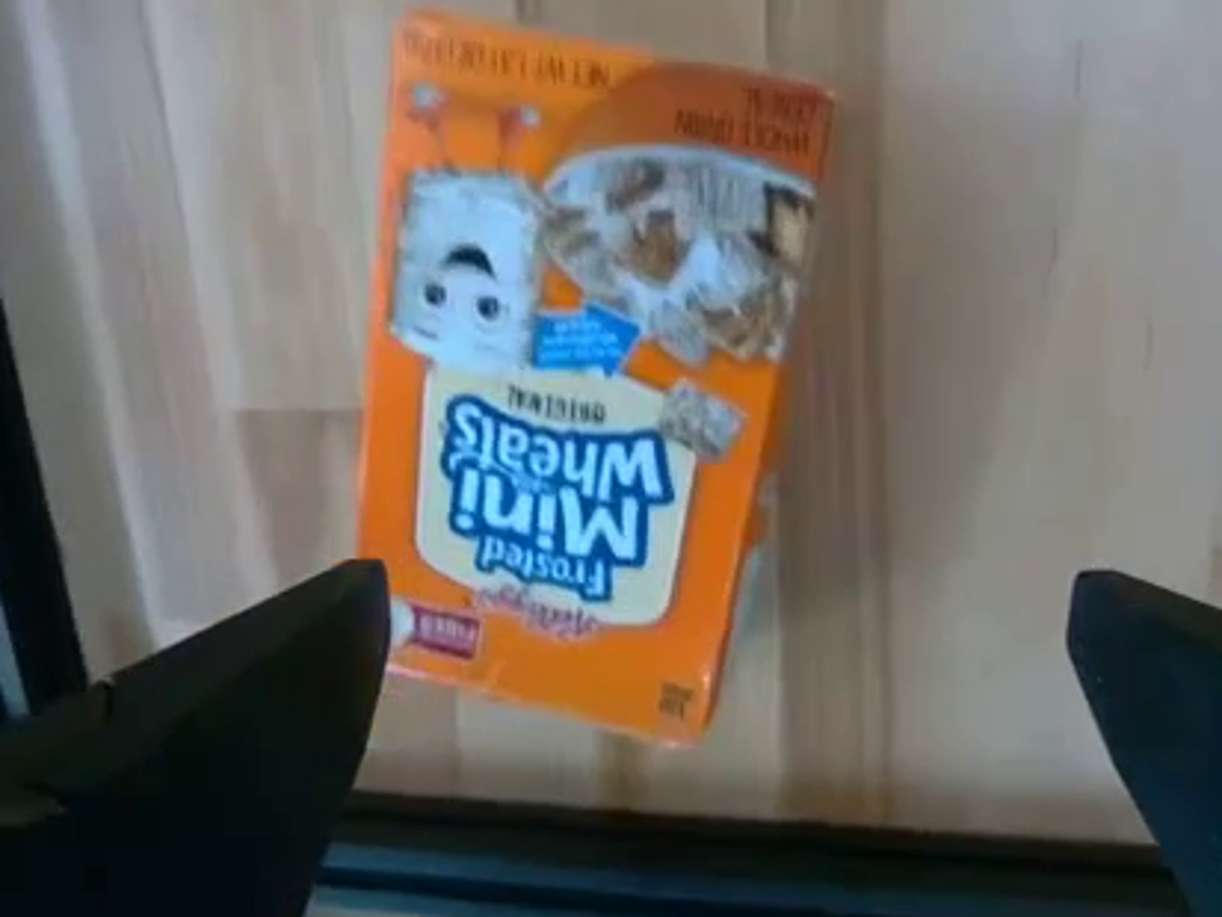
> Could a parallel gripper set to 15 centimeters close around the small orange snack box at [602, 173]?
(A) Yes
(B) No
(A) Yes
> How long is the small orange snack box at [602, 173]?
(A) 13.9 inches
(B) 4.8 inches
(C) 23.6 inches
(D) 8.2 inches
(B) 4.8 inches
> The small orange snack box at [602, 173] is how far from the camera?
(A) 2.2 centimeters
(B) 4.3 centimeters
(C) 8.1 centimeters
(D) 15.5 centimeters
(D) 15.5 centimeters
